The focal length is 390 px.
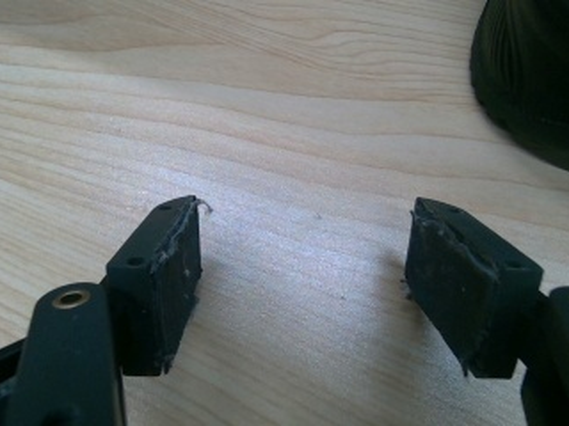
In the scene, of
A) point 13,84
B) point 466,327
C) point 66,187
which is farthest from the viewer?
point 13,84

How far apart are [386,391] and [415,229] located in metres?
0.040

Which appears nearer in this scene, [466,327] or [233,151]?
[466,327]

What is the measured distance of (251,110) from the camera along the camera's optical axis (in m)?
0.137

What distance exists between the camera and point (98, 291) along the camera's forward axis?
0.062 m

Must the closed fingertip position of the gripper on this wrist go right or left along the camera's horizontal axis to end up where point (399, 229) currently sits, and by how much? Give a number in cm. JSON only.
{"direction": "right", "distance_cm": 2.9}

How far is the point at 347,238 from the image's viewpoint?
114 millimetres

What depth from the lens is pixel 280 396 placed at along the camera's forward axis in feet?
0.305

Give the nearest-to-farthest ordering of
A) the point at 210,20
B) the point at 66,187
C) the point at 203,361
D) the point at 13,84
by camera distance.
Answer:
the point at 203,361 < the point at 66,187 < the point at 13,84 < the point at 210,20

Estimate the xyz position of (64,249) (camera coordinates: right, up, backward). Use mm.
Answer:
(-63, -11, -109)

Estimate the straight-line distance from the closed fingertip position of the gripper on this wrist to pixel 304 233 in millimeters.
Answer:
2

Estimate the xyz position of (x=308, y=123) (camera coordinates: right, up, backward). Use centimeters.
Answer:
(0.8, 3.1, -13.5)

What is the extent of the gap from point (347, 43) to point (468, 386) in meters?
0.128

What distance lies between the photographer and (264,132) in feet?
0.434

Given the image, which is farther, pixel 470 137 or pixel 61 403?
pixel 470 137

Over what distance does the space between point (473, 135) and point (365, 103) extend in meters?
0.039

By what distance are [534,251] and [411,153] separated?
0.046 meters

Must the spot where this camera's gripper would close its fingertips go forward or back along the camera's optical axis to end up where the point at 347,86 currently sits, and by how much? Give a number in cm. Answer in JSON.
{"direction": "forward", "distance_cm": 3.1}

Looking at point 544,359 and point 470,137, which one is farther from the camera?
point 470,137

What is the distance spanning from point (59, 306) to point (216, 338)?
47 millimetres

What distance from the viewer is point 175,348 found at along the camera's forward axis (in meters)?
0.073

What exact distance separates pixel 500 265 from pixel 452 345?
21 millimetres

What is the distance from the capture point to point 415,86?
14.6cm

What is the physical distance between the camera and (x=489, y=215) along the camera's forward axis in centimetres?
12.0

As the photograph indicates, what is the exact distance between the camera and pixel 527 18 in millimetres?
119

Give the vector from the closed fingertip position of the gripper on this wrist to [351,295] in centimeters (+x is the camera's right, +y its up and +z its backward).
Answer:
(1.3, -1.6, 0.7)

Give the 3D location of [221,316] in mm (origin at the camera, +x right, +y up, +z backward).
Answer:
(-17, -27, -102)
